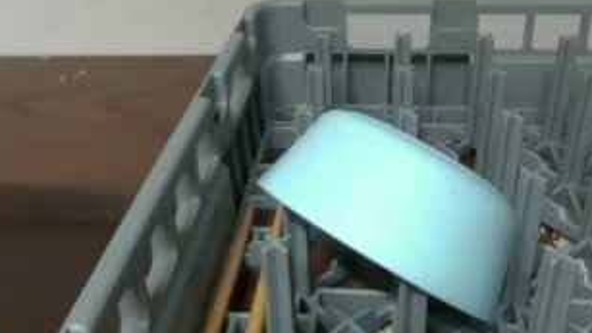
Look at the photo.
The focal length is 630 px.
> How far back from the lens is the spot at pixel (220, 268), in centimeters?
About 33.3 centimeters
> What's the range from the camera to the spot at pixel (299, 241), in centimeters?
About 29.7 centimeters
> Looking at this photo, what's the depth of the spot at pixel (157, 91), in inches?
About 22.4 inches
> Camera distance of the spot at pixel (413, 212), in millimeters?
About 228 millimeters
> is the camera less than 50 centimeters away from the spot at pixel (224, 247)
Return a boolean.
True
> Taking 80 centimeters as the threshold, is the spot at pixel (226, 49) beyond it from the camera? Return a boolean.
False
